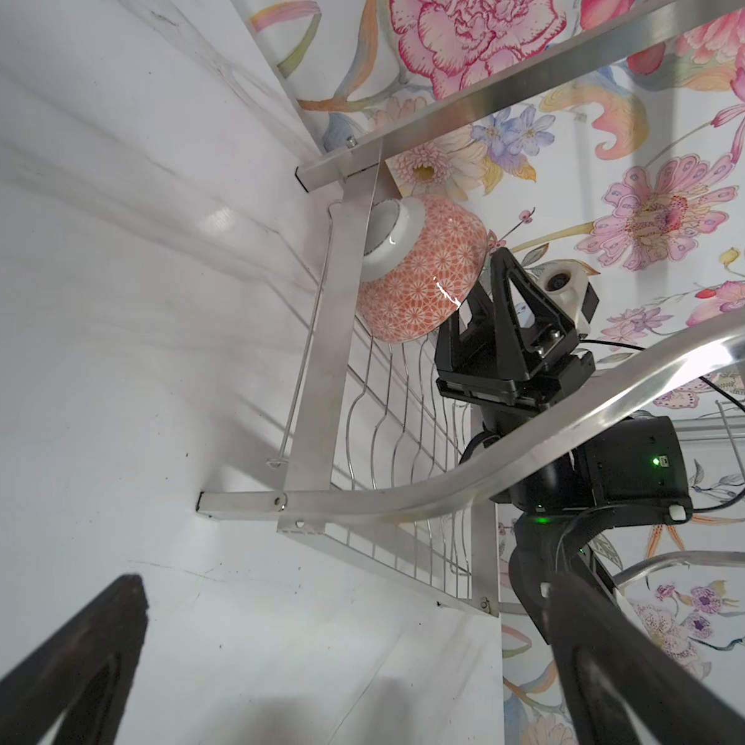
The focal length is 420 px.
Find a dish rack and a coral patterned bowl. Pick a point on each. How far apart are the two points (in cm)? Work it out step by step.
Dish rack: at (380, 500), depth ≈ 17.3 cm
Coral patterned bowl: at (426, 239), depth ≈ 28.1 cm
Gap in the image plane ≈ 13.7 cm
Depth gap = 28.1 - 17.3 = 10.8 cm
Distance = sqrt(gap in the image plane^2 + depth gap^2) = sqrt(13.7^2 + 10.8^2) = 17.4 cm
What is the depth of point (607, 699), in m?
0.079
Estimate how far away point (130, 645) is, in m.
0.089
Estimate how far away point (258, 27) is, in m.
0.365
